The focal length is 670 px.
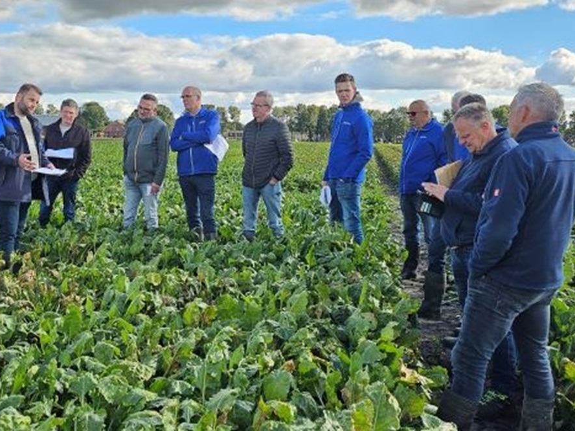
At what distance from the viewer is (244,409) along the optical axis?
3.40 m

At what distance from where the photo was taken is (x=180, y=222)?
31.0 feet

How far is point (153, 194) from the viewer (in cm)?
843

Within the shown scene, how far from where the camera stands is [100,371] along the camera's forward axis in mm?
3648

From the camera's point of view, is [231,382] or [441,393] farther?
[441,393]

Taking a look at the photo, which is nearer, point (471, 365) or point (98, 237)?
point (471, 365)

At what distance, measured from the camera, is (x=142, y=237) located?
25.1 ft

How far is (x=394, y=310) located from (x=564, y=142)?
1.93 m

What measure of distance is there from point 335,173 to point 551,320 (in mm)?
3246

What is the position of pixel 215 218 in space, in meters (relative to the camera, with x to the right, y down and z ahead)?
(-1.05, 0.04, 9.75)

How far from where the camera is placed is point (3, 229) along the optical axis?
6683 millimetres

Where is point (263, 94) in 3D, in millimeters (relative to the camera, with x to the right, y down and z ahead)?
(-285, -1426, 7881)

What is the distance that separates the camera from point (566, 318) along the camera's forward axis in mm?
5141

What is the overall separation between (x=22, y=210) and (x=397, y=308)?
4.16 meters

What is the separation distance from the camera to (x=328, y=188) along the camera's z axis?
26.5 ft

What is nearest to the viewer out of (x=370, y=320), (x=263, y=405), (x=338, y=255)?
(x=263, y=405)

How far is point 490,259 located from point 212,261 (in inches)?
136

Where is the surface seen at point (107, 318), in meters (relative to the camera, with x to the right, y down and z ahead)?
(-1.24, 0.70, 4.60)

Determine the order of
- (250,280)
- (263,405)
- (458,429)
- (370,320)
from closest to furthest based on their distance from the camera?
(263,405)
(458,429)
(370,320)
(250,280)

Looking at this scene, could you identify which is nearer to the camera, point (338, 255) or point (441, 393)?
point (441, 393)

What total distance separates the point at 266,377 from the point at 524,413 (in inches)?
63.8

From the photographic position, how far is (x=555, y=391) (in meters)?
4.40

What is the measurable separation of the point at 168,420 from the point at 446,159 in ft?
15.9
